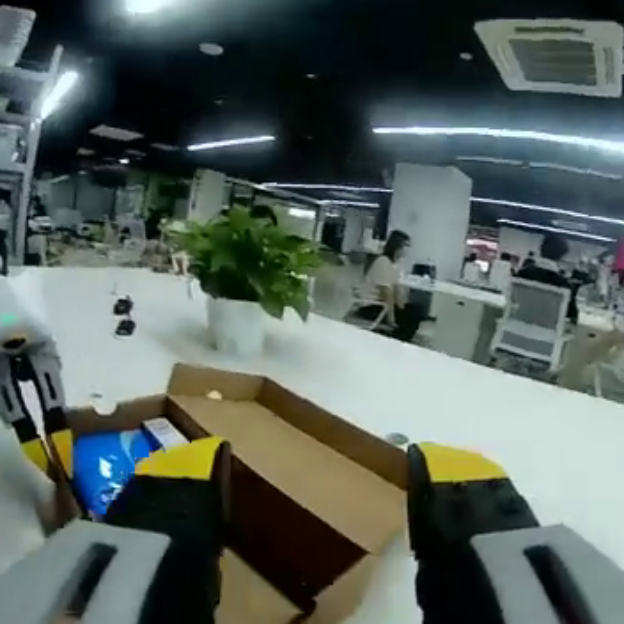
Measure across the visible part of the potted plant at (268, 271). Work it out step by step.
Real span ≈ 27.0 cm
Edge pixels: (206, 293), (318, 255)
Apparent span = √((318 - 206)² + (293 - 255)²) = 118 px
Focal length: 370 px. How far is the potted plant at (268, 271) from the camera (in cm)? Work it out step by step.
Depth = focal length × real span / apparent span = 370 × 27.0 / 118 = 84.7 cm
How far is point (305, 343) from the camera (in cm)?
104.0
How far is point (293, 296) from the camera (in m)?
0.845
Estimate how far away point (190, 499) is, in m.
0.077
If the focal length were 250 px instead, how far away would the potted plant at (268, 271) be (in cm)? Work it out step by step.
Depth = focal length × real span / apparent span = 250 × 27.0 / 118 = 57.2 cm
